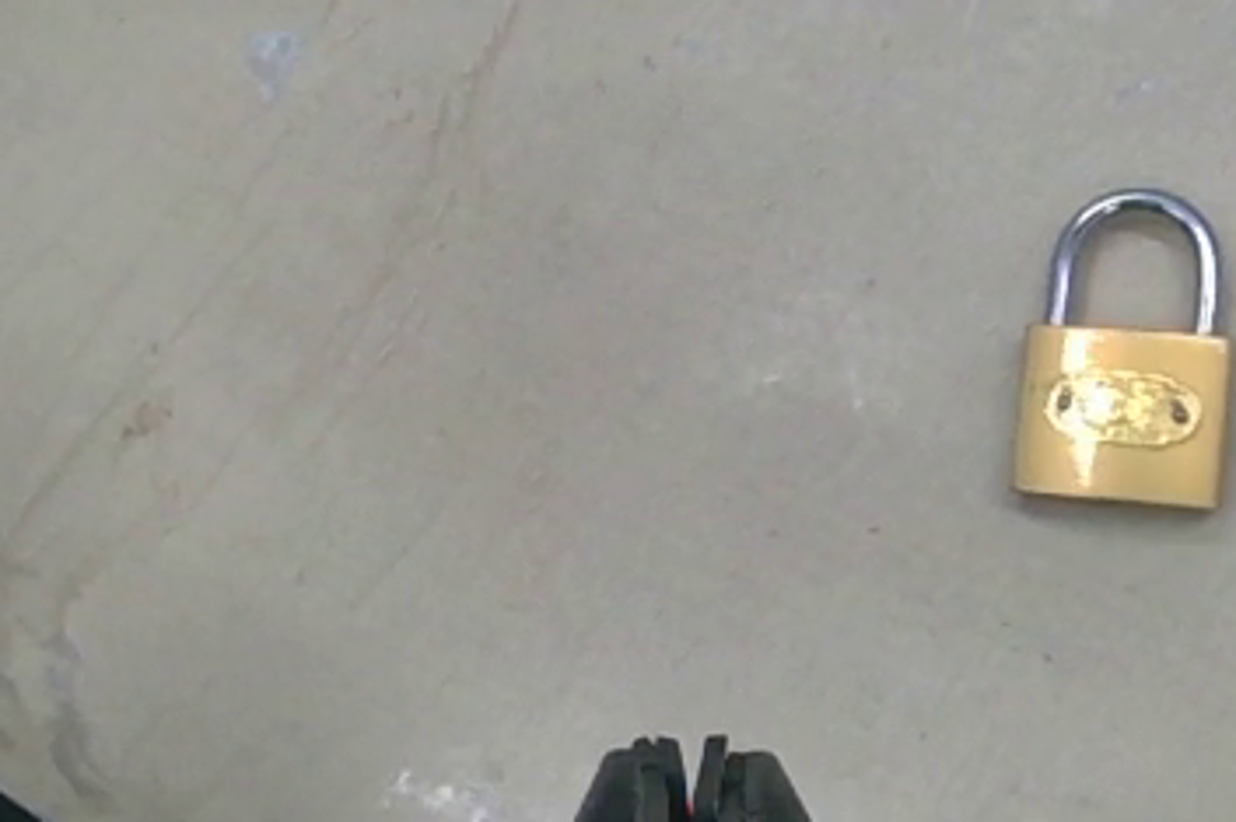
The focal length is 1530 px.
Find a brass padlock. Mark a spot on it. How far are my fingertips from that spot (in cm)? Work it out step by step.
Where the fingertips would meet: at (701, 755), depth ≈ 14.8 cm
Brass padlock: at (1122, 428), depth ≈ 27.0 cm
Forward = object depth − fingertip depth = 27.0 − 14.8 = 12.2 cm
Right of the fingertips ≈ 7.3 cm
Down from the fingertips ≈ -3.6 cm
Distance = √(forward² + right² + down²) = √(12.2² + 7.3² + (-3.6)²) = 14.7 cm
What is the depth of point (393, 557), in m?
0.323
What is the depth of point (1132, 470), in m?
0.269
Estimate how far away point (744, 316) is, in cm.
30.4
